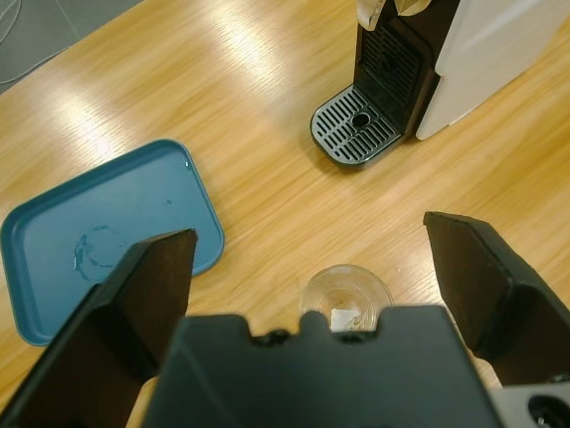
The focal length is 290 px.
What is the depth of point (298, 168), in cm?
33.8
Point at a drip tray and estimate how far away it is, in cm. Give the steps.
Location: (350, 130)
Edge pixels: (326, 153), (376, 108)
Size in pixels = sqrt((376 - 326)**2 + (153 - 108)**2) = 67 px
Real size ~ 7.4 cm
Depth = focal length * real size / size in pixels = 290 * 7.4 / 67 = 32.0 cm
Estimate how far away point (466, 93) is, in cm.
28.8
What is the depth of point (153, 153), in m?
0.35
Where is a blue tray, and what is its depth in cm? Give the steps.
Location: (65, 238)
Edge pixels: (8, 285), (205, 193)
Size in pixels = sqrt((205 - 8)**2 + (285 - 193)**2) = 217 px
Real size ~ 23.6 cm
Depth = focal length * real size / size in pixels = 290 * 23.6 / 217 = 31.5 cm
